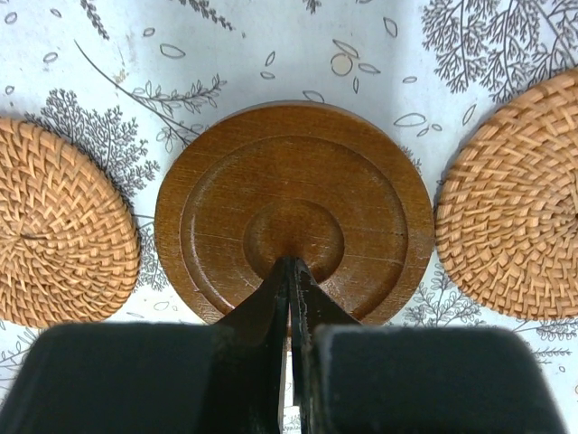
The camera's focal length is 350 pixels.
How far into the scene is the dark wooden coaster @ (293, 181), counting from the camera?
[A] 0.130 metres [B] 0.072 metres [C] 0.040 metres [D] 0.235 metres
[A] 0.130 metres
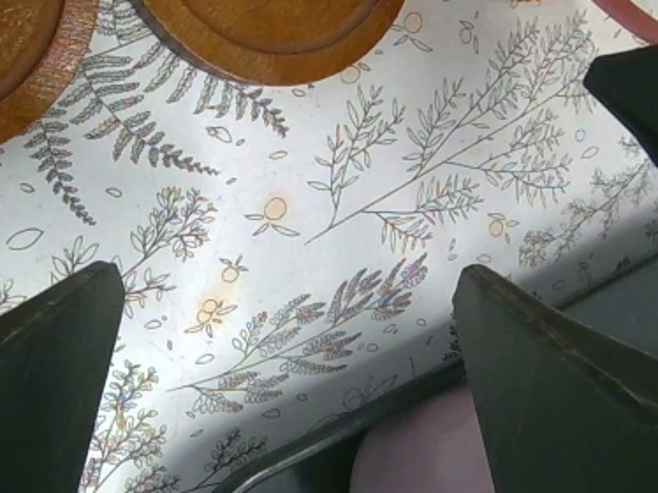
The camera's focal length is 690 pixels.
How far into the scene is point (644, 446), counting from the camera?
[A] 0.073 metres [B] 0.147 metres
[A] 0.073 metres
